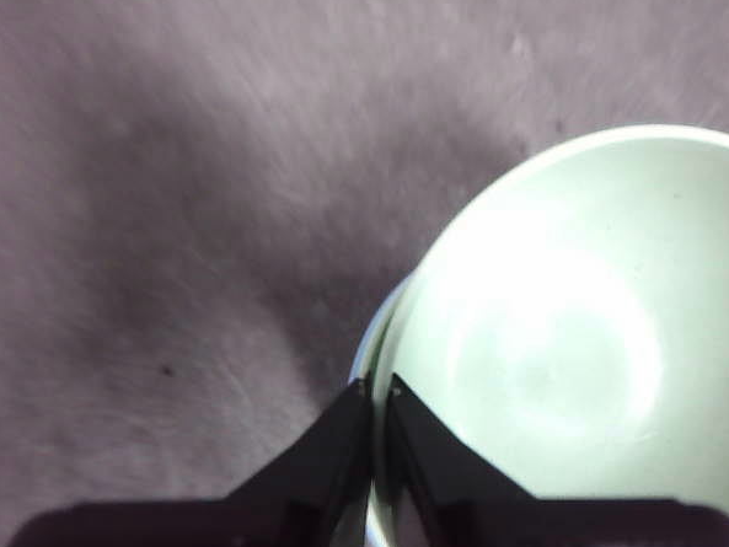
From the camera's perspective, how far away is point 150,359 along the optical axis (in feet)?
0.746

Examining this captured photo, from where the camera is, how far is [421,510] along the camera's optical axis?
0.082 metres

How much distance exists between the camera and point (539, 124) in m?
0.288

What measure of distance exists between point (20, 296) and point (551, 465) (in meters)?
0.206

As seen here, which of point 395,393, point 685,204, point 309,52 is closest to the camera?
point 395,393

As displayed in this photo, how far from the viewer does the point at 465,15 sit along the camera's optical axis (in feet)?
0.972

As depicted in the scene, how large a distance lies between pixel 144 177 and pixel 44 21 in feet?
0.280

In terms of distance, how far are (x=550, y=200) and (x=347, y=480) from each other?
0.098 metres

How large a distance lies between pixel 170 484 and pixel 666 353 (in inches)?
7.24

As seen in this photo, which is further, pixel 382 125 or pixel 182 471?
pixel 382 125

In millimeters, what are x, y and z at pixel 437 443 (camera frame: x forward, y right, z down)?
(95, 12, 29)

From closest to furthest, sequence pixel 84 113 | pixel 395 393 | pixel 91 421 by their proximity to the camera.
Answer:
pixel 395 393
pixel 91 421
pixel 84 113

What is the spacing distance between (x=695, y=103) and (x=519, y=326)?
8.82 inches

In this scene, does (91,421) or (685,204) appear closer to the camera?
(685,204)

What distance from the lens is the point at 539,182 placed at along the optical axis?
0.147m

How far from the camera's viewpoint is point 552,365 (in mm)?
173

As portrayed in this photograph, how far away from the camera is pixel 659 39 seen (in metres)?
0.316

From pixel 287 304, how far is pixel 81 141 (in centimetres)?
11.1

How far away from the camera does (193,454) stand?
0.222m

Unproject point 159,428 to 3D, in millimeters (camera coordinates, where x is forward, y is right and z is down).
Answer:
(222, -81, 61)

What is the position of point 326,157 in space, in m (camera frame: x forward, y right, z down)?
(0.262, -0.018, -0.054)

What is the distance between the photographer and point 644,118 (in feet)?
0.986

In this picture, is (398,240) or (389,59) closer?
(398,240)
